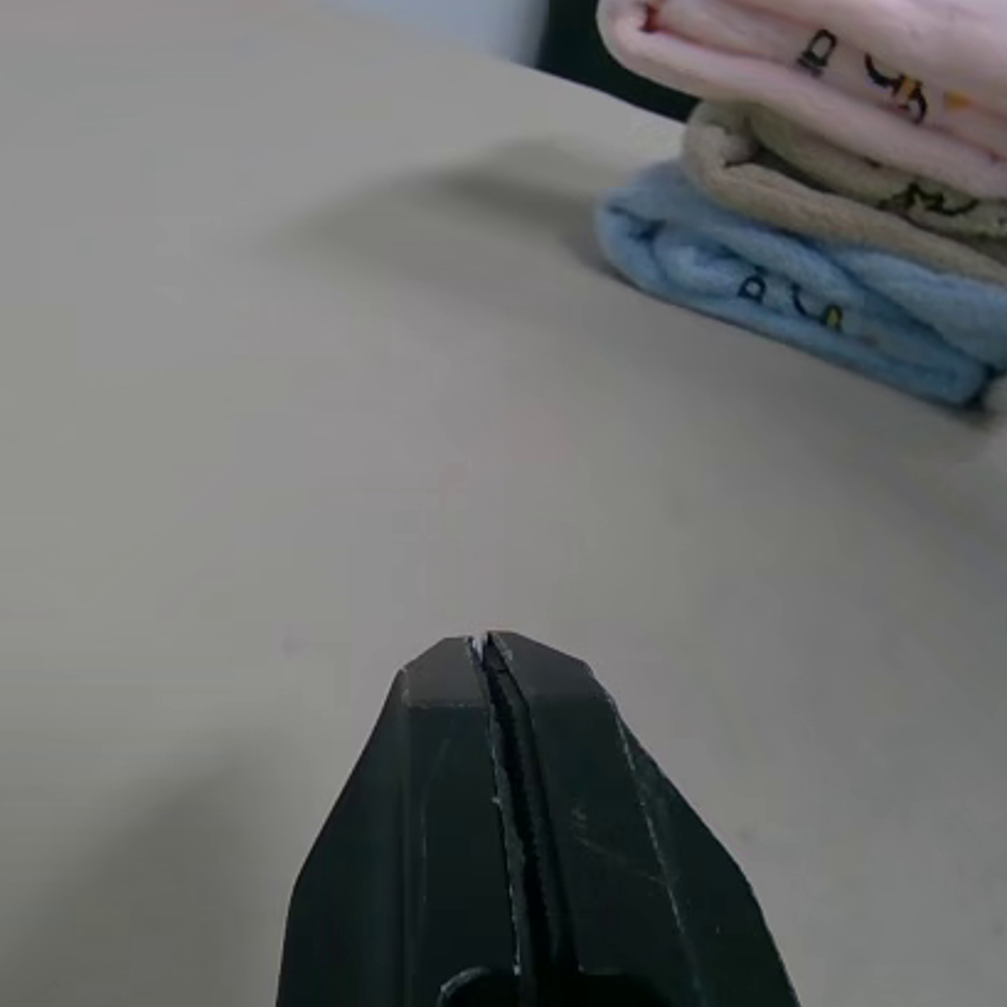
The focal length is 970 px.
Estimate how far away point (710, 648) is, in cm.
20.4
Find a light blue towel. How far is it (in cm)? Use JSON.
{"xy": [958, 341], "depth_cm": 32.1}
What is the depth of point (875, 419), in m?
0.32
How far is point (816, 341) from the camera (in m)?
0.35
